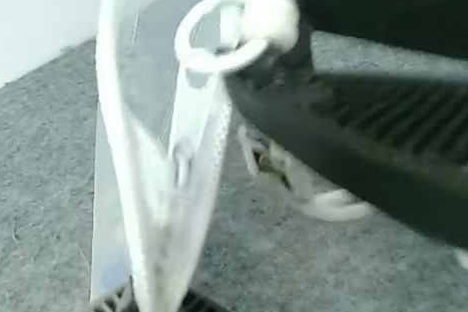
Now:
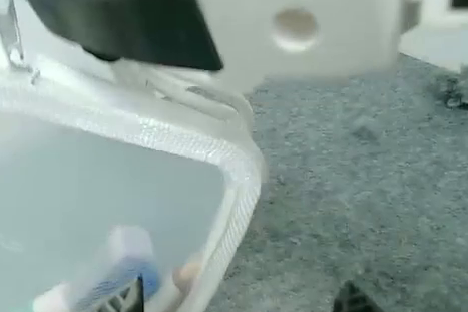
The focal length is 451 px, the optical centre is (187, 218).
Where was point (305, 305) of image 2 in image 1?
[385, 252]
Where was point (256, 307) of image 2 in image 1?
[322, 259]
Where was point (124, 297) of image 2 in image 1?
on the gripper
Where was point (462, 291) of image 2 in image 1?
out of view
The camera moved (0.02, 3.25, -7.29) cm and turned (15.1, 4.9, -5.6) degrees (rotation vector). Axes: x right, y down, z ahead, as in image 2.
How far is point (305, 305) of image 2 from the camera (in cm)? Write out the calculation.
Match in image 1: (385, 252)
Lens distortion: small
Without the rotation = (385, 252) rotated by (-15.1, -4.9, 5.6) degrees = (341, 392)
Shift in y = 392 − 305 = 87 px
Pixels from centre = 392 − 218 = 174 px
Depth = (focal length × move down − pixels from centre × move ahead) / shift = (451 × 3.25 − 174 × (-7.29)) / 87 = (1465.75 − (-1268.46)) / 87 = 2734.21 / 87 = 31.4 cm
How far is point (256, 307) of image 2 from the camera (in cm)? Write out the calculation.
Match in image 1: (322, 259)
Lens distortion: small
Without the rotation = (322, 259) rotated by (-15.1, -4.9, 5.6) degrees = (277, 394)
Shift in y = 394 − 307 = 87 px
Pixels from centre = 394 − 218 = 176 px
Depth = (focal length × move down − pixels from centre × move ahead) / shift = (451 × 3.25 − 176 × (-7.29)) / 87 = (1465.75 − (-1283.04)) / 87 = 2748.79 / 87 = 31.6 cm
